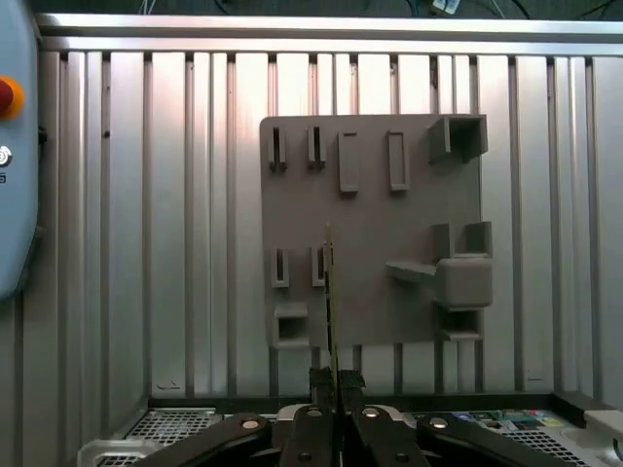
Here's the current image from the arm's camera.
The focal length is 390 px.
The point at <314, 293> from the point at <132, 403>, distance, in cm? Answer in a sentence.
As the crow flies, the point at <314, 293> to the point at <132, 403> is 19.7 cm.

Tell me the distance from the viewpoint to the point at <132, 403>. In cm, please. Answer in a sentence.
The point at <132, 403> is at a depth of 35.4 cm.

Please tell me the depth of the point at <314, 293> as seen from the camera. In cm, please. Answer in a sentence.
The depth of the point at <314, 293> is 36.2 cm.

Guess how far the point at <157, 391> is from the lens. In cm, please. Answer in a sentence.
In this image, the depth of the point at <157, 391> is roughly 35.8 cm.

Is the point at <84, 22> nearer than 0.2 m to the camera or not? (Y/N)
N

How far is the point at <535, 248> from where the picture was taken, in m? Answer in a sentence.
From where the picture was taken, the point at <535, 248> is about 0.377 m away.

